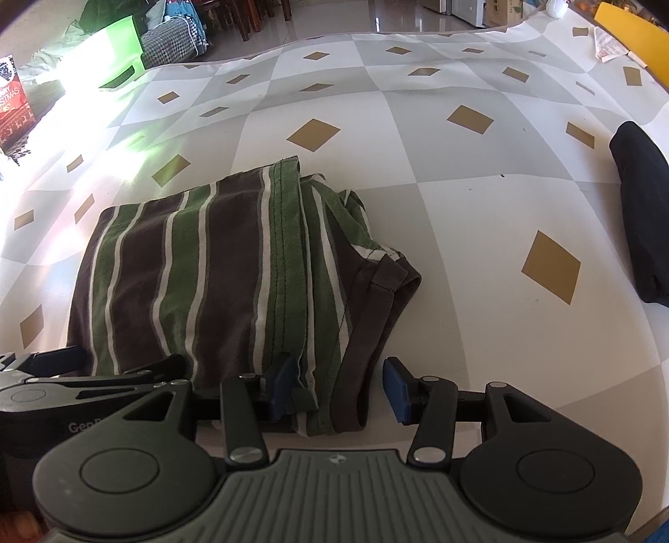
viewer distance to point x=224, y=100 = 0.458 metres
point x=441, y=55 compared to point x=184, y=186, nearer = point x=184, y=186
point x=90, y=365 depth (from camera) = 0.180 metres
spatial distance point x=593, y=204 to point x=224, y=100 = 0.570 metres
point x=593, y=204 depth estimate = 0.209 metres
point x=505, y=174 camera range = 0.231 metres
